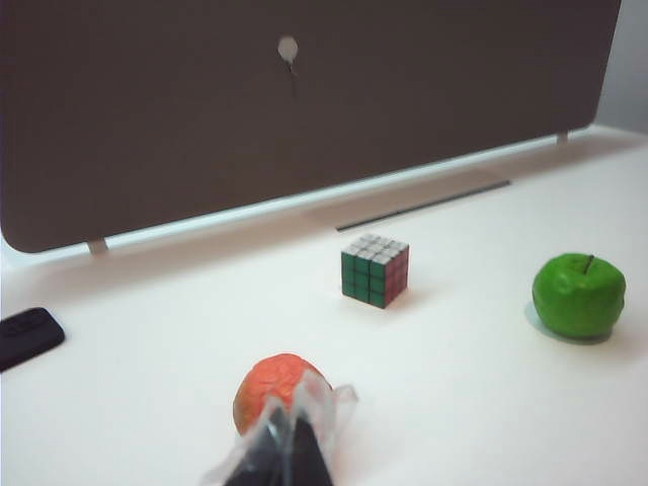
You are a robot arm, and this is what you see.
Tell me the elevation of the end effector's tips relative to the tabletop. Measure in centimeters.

22.1

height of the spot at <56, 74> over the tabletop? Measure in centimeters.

24.1

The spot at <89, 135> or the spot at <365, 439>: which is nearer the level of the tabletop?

spot at <365, 439>

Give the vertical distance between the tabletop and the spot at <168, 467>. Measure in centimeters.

0.0

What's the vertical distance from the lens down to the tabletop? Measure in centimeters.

29.7

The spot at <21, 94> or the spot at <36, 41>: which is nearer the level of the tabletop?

spot at <21, 94>

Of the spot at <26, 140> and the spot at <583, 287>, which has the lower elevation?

spot at <583, 287>

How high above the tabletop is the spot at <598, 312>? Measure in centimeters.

4.3

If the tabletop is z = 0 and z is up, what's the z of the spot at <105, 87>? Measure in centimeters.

22.1

